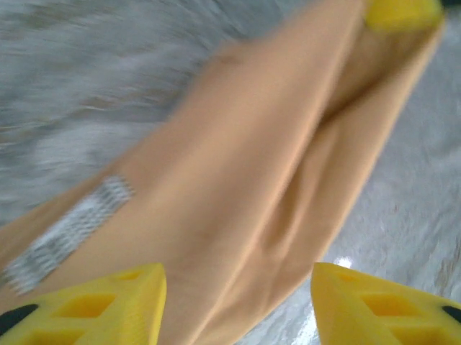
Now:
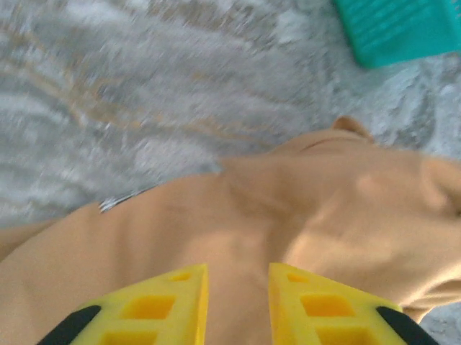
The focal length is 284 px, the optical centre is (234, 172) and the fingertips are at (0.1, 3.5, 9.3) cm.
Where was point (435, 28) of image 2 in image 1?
out of view
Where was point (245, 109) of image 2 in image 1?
[126, 72]
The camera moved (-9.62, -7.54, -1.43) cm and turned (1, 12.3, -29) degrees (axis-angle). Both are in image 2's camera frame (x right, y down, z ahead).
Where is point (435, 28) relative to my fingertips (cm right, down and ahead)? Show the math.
Same point in image 1: out of view, so can't triangulate
Depth by eye ≈ 22.7 cm
Right of the camera ≈ 16.4 cm
Down from the camera ≈ -11.8 cm
Offset = (right, down, depth) - fingertips = (16.4, -11.8, 22.7) - (0.1, 3.5, 9.3) = (16.3, -15.3, 13.4) cm
Would closing now pinch that exact spot? no
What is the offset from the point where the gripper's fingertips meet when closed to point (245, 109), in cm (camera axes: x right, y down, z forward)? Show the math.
Same point in image 1: (126, 72)
Lens distortion: small
Corrected for the turn = (126, 72) rotated by (-1, -12.3, 29) degrees = (122, 10)
Shift in x = 122 - 245 = -123 px
Pixels from centre = 122 - 234 = -112 px
Depth = (focal length · move right - pixels from centre · move ahead) / shift = (284 · (-9.62) - (-112) · (-1.43)) / (-123) = (-2732.08 - 160.16) / (-123) = -2892.24 / (-123) = 23.5 cm
Right of the camera = (x - centre x) · depth / focal length = (245 - 234) · 23.5 / 284 = 0.9 cm
Down from the camera = (y - centre y) · depth / focal length = (109 - 172) · 23.5 / 284 = -5.2 cm
Offset = (right, down, depth) - fingertips = (0.9, -5.2, 23.5) - (0.1, 3.5, 9.3) = (0.8, -8.7, 14.2) cm
Would closing now pinch that exact spot? no
